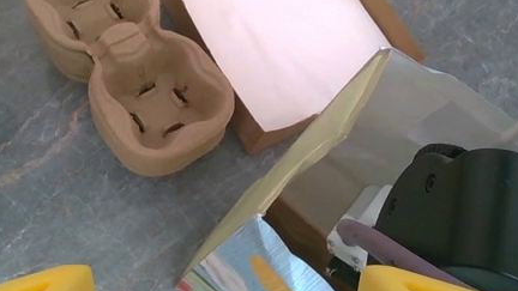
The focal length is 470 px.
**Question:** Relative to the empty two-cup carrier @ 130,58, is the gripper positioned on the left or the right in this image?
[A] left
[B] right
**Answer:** B

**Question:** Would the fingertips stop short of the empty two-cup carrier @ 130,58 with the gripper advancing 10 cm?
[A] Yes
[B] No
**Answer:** A

